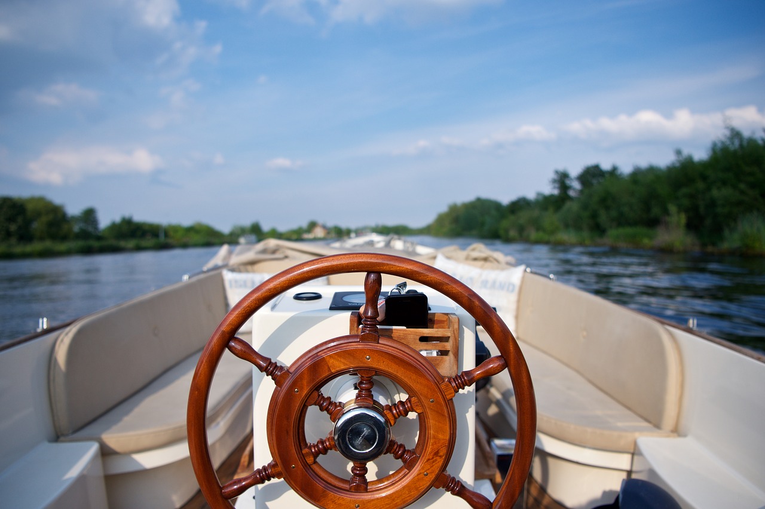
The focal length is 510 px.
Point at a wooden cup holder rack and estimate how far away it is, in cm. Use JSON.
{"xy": [426, 339], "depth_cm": 86.0}
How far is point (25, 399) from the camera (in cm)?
129.7
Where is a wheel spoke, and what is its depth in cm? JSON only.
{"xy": [371, 308], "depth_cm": 78.5}
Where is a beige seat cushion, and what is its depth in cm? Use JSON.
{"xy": [165, 408], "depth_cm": 153.7}
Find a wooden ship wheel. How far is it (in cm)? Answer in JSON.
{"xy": [361, 412], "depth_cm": 75.2}
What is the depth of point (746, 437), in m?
1.20
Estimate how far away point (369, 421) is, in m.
0.75
